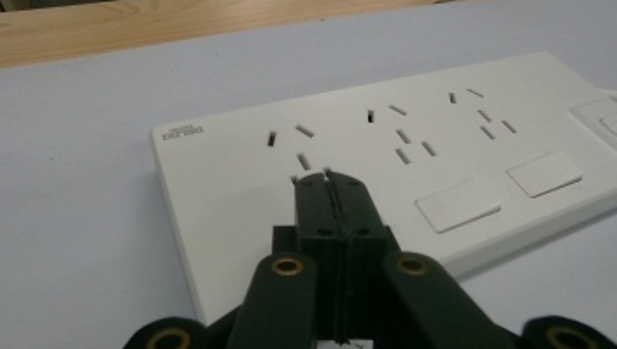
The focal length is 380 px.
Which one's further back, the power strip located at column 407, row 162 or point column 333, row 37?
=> point column 333, row 37
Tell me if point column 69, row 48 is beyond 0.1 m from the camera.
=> yes
